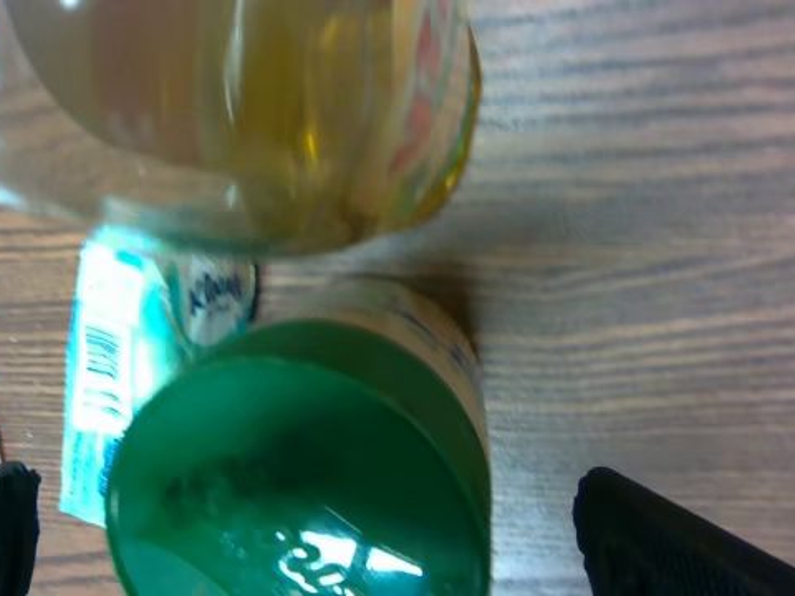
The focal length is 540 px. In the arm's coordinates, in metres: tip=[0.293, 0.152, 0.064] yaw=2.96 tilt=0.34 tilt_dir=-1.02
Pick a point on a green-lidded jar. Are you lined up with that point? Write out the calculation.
Green-lidded jar: pixel (300, 480)
Spot straight below the gripper: (318, 492)
Offset right in the image ≈ 0.000 m
Offset up in the image ≈ 0.008 m
Image right, in the arm's axes = (cos(yaw), sin(yaw)) = (cos(2.96), sin(2.96)) = (-0.984, 0.181)
Image up, in the arm's axes = (-sin(yaw), cos(yaw)) = (-0.181, -0.984)
Move = offset right * image right + offset up * image up = 0.000 * (-0.984, 0.181) + 0.008 * (-0.181, -0.984) = (-0.001, -0.008) m
New position = tip + move = (0.293, 0.152) + (-0.001, -0.008) = (0.292, 0.144) m
Length of the move = sqrt((-0.001)^2 + (-0.008)^2) = 0.008 m
Lined up (within 0.02 m)? 0.008 < 0.02, so yes
